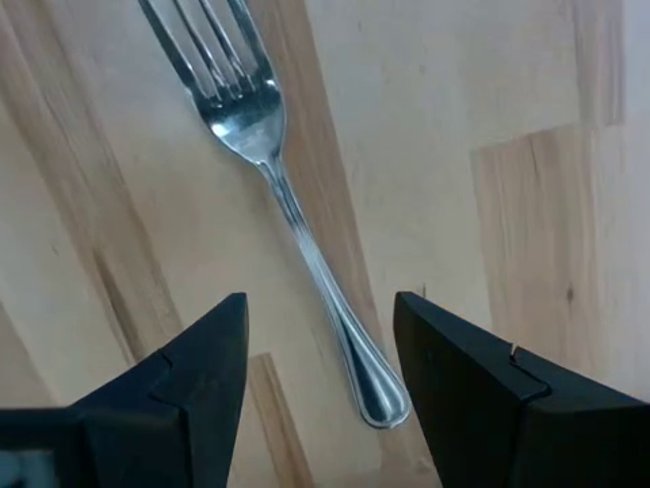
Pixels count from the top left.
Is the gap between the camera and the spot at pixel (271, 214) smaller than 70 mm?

no

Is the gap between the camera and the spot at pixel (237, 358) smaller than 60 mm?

no

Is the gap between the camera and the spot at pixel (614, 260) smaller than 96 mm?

no

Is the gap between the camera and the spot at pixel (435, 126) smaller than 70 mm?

no

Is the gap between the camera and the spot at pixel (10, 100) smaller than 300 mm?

yes

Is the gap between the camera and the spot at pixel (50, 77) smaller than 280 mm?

yes

